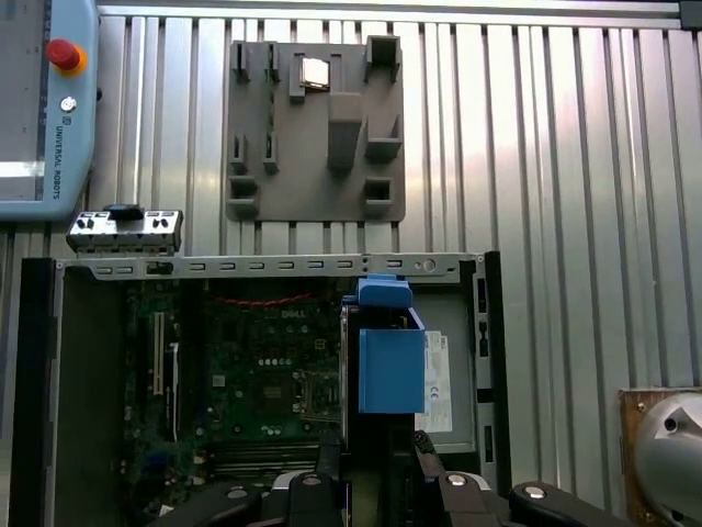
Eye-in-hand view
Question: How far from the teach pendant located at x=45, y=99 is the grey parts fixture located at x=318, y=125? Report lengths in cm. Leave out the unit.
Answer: 29.8

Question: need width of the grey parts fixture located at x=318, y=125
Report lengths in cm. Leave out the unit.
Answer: 20.3

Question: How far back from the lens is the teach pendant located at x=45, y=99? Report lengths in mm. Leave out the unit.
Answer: 467

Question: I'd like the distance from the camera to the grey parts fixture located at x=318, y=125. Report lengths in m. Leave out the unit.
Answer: 0.508

